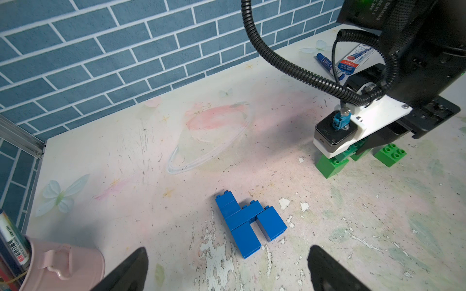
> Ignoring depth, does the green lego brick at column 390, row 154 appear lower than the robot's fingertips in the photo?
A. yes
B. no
B
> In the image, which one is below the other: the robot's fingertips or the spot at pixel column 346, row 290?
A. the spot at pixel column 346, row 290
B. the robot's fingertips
A
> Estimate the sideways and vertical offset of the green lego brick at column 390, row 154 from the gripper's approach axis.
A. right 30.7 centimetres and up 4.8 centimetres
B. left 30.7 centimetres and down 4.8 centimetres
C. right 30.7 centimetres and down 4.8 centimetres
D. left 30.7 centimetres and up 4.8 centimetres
C
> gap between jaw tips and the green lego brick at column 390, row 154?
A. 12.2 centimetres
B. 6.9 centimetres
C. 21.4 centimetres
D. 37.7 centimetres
D
